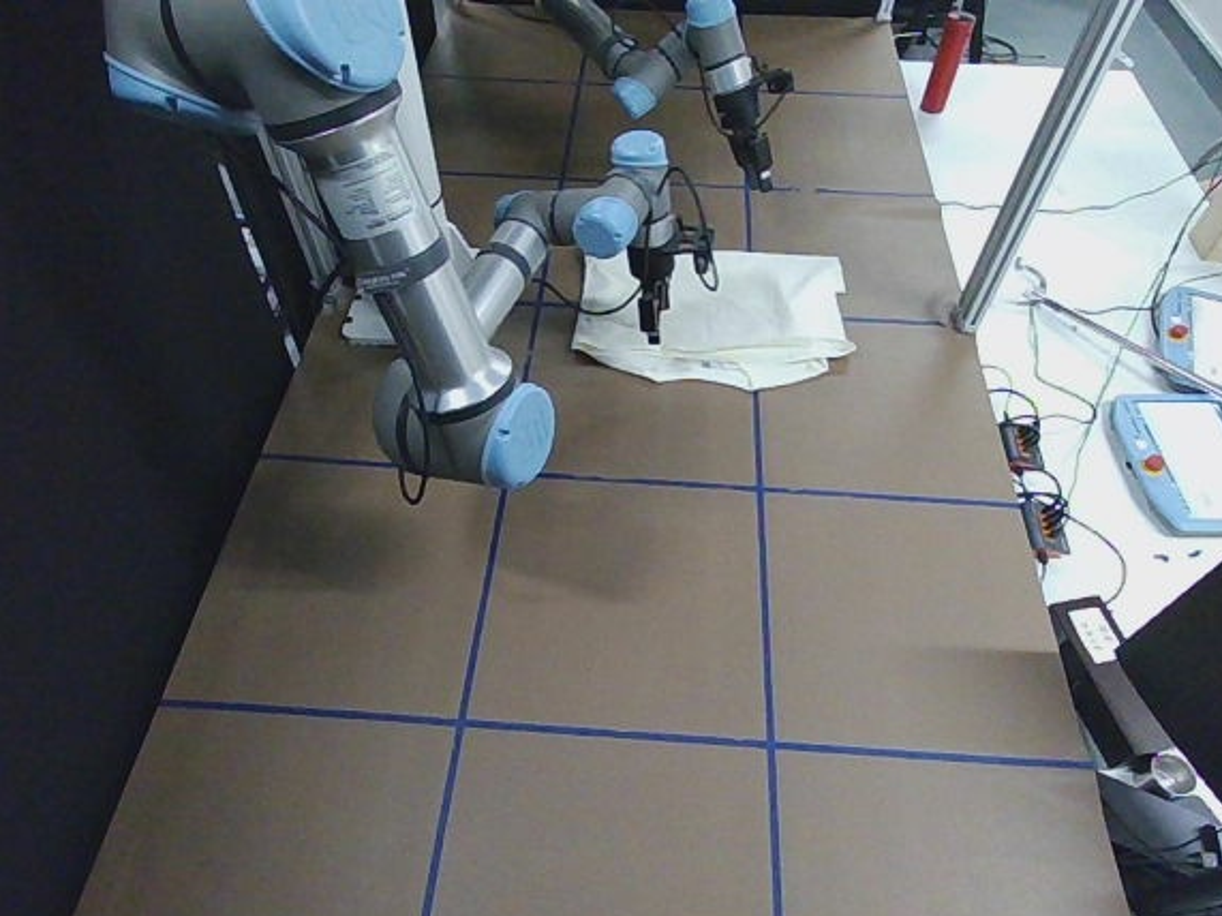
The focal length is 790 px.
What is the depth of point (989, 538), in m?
1.18
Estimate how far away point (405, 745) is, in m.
1.00
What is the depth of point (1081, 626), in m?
1.14
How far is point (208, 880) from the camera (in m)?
0.91
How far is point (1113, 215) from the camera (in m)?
1.81
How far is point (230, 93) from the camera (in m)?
0.64
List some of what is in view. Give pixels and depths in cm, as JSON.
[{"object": "red water bottle", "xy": [949, 58], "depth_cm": 196.6}, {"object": "metal reach stick", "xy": [1146, 349], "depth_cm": 153.1}, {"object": "black power adapter box", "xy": [1120, 724], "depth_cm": 106.7}, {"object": "black laptop computer", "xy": [1216, 670], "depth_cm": 87.8}, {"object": "aluminium frame post", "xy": [1105, 37], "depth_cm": 101.9}]
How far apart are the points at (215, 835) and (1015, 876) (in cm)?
94.0
